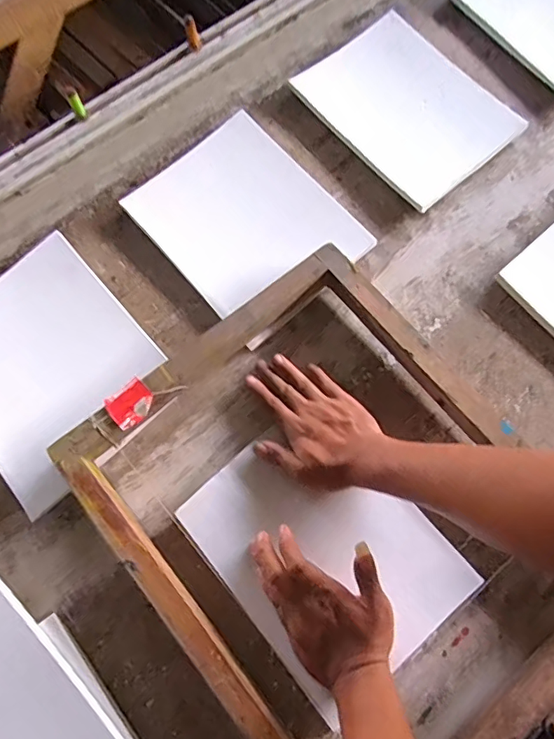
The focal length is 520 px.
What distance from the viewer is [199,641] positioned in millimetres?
495

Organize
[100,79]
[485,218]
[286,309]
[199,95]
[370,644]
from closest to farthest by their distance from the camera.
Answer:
[370,644] → [286,309] → [485,218] → [199,95] → [100,79]

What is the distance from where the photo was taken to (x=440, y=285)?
0.65 m

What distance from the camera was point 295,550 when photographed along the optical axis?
50.6 cm

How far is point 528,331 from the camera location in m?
0.63

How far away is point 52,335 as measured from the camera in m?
0.63

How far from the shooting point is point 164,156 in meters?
0.72

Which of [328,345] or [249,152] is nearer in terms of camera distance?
[328,345]

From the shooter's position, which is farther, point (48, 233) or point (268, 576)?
point (48, 233)

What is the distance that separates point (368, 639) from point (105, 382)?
40.0 cm

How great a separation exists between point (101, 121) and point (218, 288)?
0.956ft

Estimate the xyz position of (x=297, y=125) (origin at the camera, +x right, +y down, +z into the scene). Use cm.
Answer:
(2.9, -34.9, 74.2)

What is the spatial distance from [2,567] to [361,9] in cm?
88.4

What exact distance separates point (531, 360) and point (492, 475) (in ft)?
0.88

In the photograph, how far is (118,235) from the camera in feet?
2.23

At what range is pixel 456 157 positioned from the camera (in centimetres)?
69.2

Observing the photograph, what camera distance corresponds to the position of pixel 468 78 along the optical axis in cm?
72.7

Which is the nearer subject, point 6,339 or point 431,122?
point 6,339

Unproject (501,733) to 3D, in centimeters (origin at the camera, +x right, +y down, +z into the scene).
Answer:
(20.4, 33.1, 46.4)

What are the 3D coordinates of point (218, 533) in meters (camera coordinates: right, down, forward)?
(-0.063, 0.178, 0.561)

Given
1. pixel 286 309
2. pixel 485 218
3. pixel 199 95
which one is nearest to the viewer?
pixel 286 309

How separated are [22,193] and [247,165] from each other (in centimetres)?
30.3

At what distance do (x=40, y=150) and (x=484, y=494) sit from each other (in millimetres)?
678
